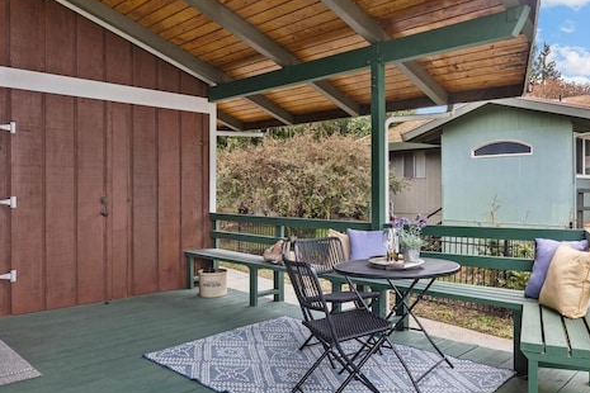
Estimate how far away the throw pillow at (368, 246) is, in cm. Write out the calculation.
Endpoints: (349, 244), (386, 244)
Actual span: about 32.2 cm
Span in the image = 386 - 349 = 37 px
Focal length: about 470 px
Depth = focal length * actual span / span in the image = 470 * 32.2 / 37 = 409.0 cm
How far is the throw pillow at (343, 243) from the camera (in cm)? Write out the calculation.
Endpoints: (329, 229), (349, 258)
Actual span: about 31.4 cm
Span in the image = sqrt((349 - 329)^2 + (258 - 229)^2) = 35 px
Depth = focal length * actual span / span in the image = 470 * 31.4 / 35 = 421.7 cm
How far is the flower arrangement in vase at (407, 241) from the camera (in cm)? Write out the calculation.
Endpoints: (416, 215), (415, 261)
Actual span: about 32.2 cm
Span in the image = sqrt((416 - 415)^2 + (261 - 215)^2) = 46 px
Depth = focal length * actual span / span in the image = 470 * 32.2 / 46 = 329.0 cm
